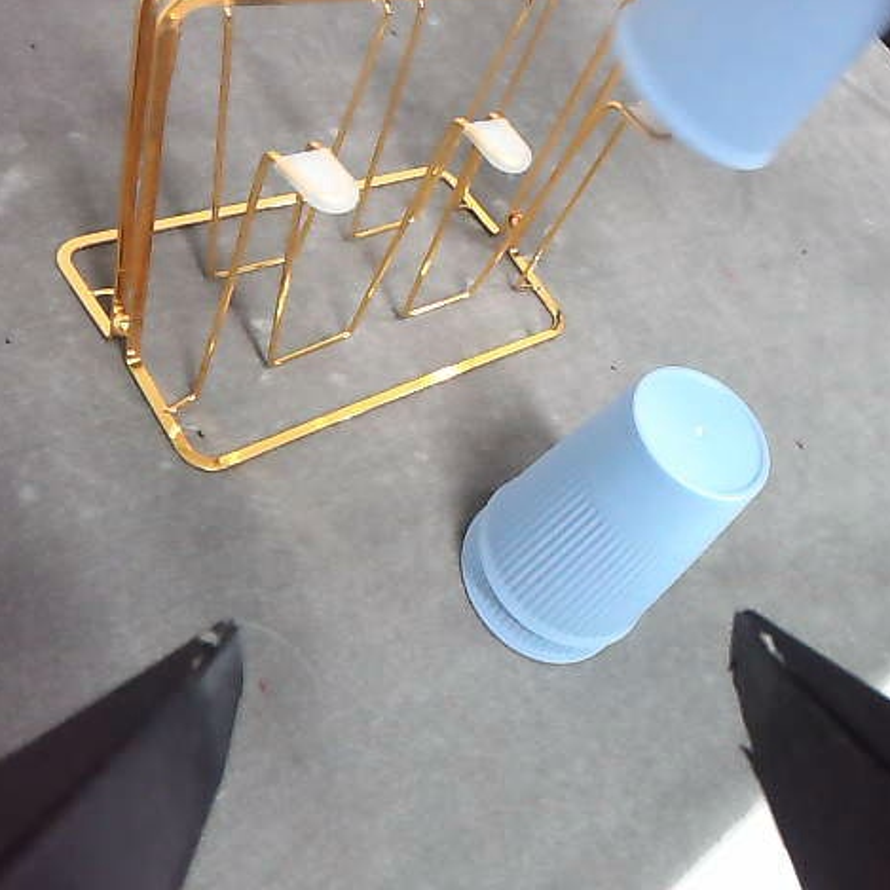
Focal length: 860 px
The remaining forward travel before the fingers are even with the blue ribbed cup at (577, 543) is 18.0 cm.
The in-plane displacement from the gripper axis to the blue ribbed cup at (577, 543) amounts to 3.2 cm to the right and 7.9 cm down.
